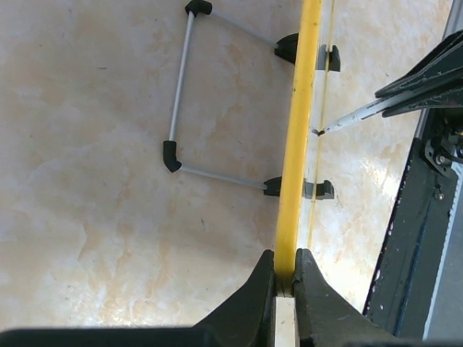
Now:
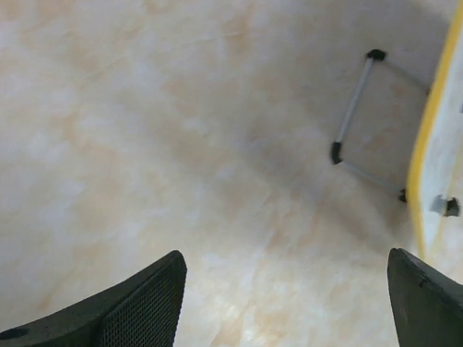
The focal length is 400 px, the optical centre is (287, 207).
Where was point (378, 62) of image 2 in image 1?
[202, 17]
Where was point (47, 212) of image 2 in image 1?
out of view
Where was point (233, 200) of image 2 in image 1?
[26, 266]
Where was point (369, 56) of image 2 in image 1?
[188, 10]
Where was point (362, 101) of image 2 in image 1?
[191, 76]
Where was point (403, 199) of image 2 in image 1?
[273, 192]
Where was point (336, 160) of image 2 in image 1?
[173, 165]
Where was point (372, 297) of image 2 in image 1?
hidden
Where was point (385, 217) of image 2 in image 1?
[253, 221]
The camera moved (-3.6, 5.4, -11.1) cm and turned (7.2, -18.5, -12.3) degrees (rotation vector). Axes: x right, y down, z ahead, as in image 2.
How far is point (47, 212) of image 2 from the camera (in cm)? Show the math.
Same point in image 1: out of view, so can't triangulate
Estimated depth ≈ 35.2 cm
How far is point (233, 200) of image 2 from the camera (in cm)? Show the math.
Same point in image 1: (26, 266)
Lens distortion: small
Without the rotation = (26, 266) rotated by (-7.2, 18.5, 12.3) degrees = (169, 269)
Disparity in y = 269 − 200 = 69 px
Pixels from centre = 269 − 207 = 62 px
Depth = (focal length × move down − pixels from centre × move ahead) ÷ disparity = (400 × 5.4 − 62 × (-11.1)) ÷ 69 = (2160 − (-688.2)) ÷ 69 = 2848.2 ÷ 69 = 41.3 cm
